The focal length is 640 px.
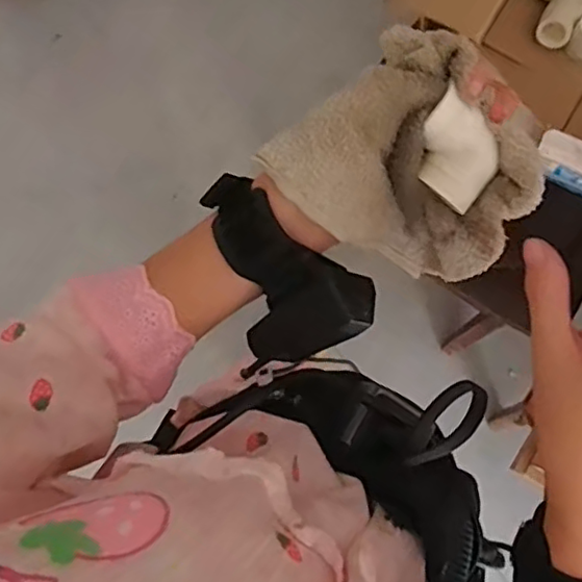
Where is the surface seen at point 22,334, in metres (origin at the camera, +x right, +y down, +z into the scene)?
(-0.137, 0.022, 0.338)

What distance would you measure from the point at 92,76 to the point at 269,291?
1.420m

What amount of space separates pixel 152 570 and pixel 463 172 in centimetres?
21.7

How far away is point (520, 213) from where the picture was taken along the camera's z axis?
0.306 meters

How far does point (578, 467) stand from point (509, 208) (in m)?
0.124

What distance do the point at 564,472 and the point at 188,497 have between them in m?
0.149

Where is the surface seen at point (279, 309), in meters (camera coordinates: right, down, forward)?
(-0.005, 0.010, 0.337)

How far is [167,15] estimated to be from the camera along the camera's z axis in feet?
4.966

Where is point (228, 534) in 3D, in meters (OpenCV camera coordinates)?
(-0.023, 0.090, 0.240)

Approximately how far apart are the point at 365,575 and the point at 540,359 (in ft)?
0.419

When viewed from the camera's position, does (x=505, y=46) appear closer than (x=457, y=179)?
No

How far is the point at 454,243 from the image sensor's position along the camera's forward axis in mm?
333

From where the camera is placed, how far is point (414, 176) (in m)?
0.310

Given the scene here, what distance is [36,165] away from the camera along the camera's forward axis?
1675mm

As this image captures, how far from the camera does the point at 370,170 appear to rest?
302 mm

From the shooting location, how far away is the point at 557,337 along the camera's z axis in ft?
0.790

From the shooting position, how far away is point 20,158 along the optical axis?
1.661 meters

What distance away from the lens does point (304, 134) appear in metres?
0.307

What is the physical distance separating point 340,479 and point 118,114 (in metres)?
1.471
